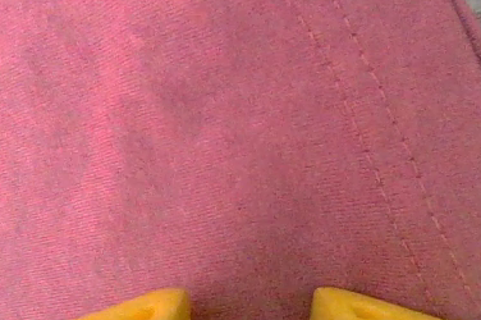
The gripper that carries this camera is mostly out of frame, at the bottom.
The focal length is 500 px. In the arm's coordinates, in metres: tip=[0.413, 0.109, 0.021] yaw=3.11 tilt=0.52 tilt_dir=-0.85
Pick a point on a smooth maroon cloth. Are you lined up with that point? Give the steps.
Smooth maroon cloth: pixel (200, 68)
Going straight down, the gripper lands at: (256, 308)
Gap right in the image ≈ -0.009 m
Gap up in the image ≈ 0.045 m
Image right, in the arm's axes = (cos(yaw), sin(yaw)) = (cos(3.11), sin(3.11)) = (-1.000, 0.032)
Image up, in the arm's axes = (-sin(yaw), cos(yaw)) = (-0.032, -1.000)
Move = gap right × image right + gap up × image up = -0.009 × (-1.000, 0.032) + 0.045 × (-0.032, -1.000) = (0.008, -0.045) m
Target = tip + move = (0.413, 0.109) + (0.008, -0.045) = (0.421, 0.064) m
Length of the move = √(0.008² + (-0.045)²) = 0.046 m
Lined up (within 0.02 m)? 0.046 ≥ 0.02, so no
